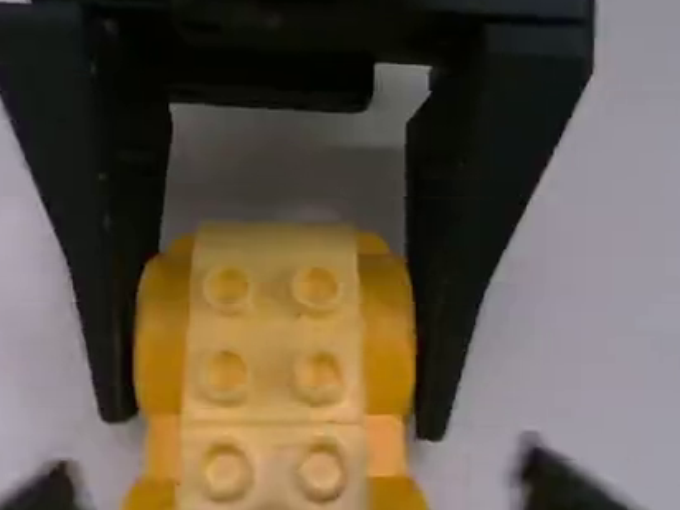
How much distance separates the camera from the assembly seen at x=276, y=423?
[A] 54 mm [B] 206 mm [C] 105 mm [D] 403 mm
[C] 105 mm
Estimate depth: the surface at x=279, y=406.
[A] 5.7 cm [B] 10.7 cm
[B] 10.7 cm
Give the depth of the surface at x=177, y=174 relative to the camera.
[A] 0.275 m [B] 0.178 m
[B] 0.178 m
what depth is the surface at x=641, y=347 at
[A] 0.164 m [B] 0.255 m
[A] 0.164 m
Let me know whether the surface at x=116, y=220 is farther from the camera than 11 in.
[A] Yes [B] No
[B] No
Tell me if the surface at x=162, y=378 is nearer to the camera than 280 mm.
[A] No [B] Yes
[B] Yes
